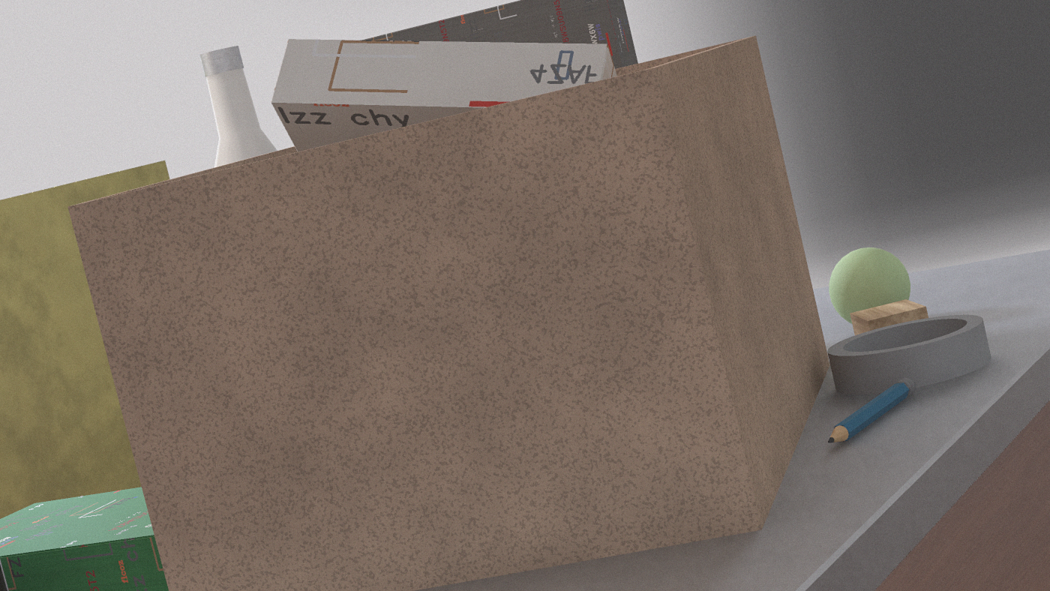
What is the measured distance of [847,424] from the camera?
109.4cm

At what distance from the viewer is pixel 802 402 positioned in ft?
3.835

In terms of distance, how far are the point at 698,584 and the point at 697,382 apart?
0.106 meters

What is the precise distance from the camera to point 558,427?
963 millimetres

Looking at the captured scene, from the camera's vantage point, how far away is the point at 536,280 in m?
0.954

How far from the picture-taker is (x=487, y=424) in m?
0.971

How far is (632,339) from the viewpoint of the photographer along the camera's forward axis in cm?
94.8

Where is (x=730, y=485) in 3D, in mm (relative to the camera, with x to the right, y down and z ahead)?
(96, 89, 949)

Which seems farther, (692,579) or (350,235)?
(350,235)

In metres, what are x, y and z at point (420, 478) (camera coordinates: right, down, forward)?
(-0.050, 0.088, 0.983)

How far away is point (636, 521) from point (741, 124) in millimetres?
293

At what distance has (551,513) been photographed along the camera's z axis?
971mm

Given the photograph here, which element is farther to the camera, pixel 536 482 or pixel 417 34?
pixel 417 34

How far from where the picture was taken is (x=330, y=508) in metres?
0.996

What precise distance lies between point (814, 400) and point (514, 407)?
314mm

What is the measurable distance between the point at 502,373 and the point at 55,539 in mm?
354

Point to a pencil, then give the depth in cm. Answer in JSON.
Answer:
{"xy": [872, 410], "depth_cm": 112.2}

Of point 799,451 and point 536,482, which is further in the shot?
point 799,451
